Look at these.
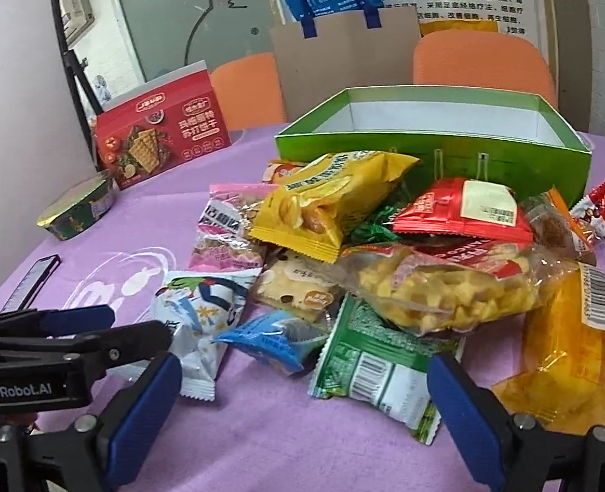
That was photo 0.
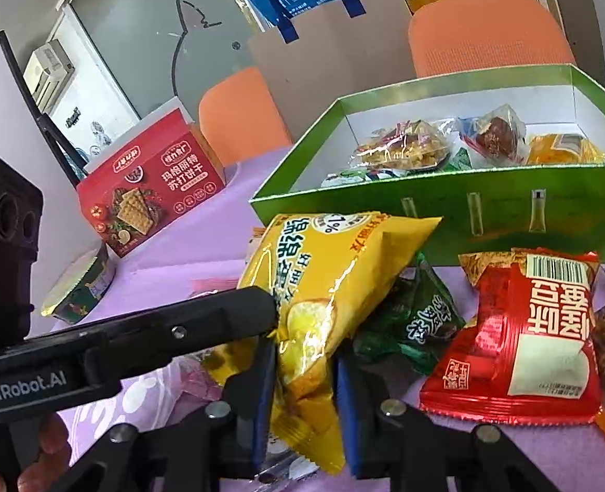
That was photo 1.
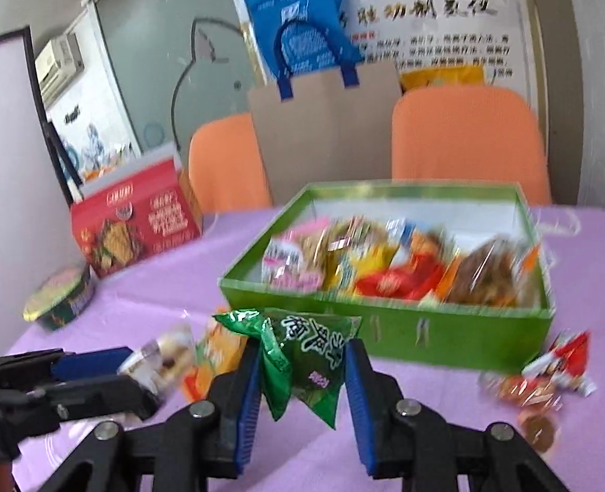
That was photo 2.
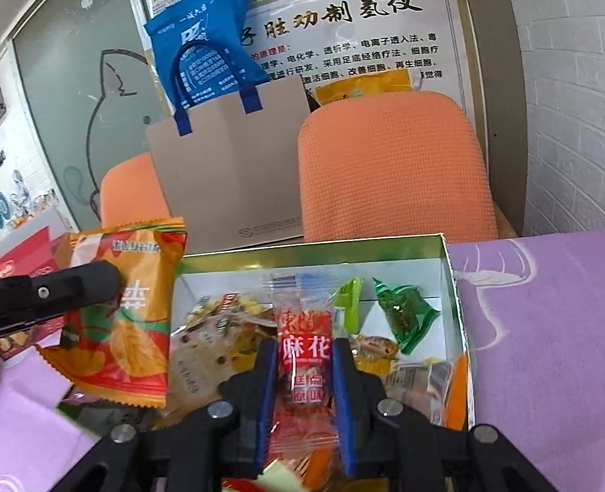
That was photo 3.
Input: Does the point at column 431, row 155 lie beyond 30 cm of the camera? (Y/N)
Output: Y
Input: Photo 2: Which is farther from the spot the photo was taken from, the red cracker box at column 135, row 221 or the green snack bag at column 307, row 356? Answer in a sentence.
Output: Between the red cracker box at column 135, row 221 and the green snack bag at column 307, row 356, the one lying at greater depth is the red cracker box.
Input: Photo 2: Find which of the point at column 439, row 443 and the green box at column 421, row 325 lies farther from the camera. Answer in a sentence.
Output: Of the point at column 439, row 443 and the green box at column 421, row 325, the one farther from the camera is the green box at column 421, row 325.
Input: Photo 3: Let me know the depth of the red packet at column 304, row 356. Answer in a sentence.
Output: The z-distance from the camera to the red packet at column 304, row 356 is 10.9 cm.
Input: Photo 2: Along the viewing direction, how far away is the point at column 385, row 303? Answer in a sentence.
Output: The picture puts the point at column 385, row 303 at a depth of 21.0 cm.
